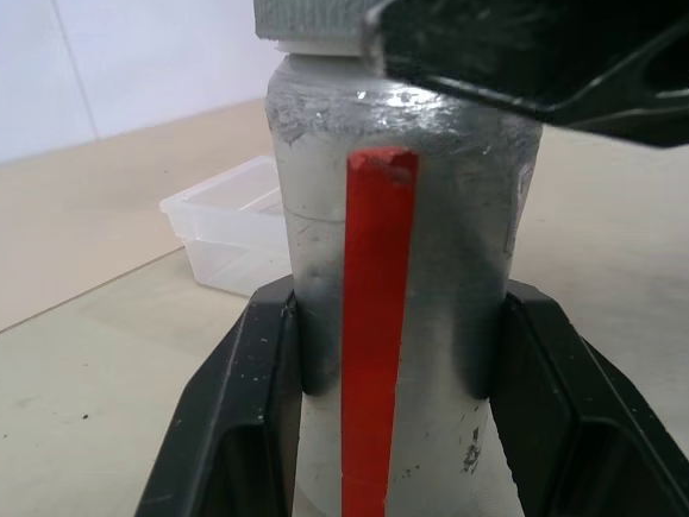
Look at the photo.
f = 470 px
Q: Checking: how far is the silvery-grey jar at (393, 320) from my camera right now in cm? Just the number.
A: 7.0
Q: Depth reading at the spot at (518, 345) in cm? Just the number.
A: 7.7
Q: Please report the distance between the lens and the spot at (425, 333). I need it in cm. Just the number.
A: 7.2
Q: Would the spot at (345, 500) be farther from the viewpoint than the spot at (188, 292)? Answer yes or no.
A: No.
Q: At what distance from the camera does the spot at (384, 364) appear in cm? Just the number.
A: 7.4
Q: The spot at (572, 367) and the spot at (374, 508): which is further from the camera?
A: spot at (374, 508)
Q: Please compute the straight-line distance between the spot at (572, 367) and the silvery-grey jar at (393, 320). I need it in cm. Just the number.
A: 2.6
